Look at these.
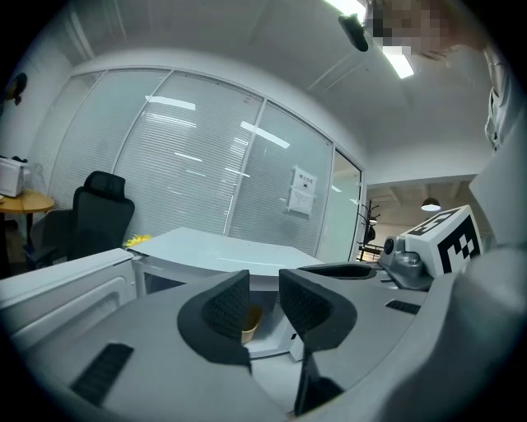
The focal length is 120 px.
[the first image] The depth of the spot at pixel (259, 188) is one hundred nine centimetres.
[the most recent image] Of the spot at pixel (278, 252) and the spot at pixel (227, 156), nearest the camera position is the spot at pixel (278, 252).
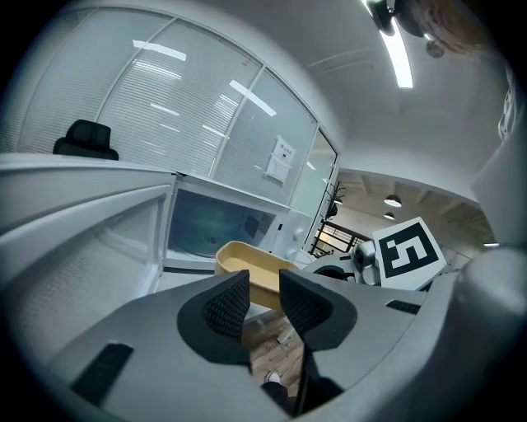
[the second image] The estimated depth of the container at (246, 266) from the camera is twenty-six centimetres.
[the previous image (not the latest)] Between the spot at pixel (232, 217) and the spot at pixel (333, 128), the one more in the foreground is the spot at pixel (232, 217).
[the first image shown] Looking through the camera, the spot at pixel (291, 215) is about one hundred twenty-three centimetres away.
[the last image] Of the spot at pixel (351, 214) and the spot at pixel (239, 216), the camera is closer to the spot at pixel (239, 216).
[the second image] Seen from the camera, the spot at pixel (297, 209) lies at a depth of one hundred ninety centimetres.
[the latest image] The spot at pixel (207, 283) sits eight centimetres from the camera.
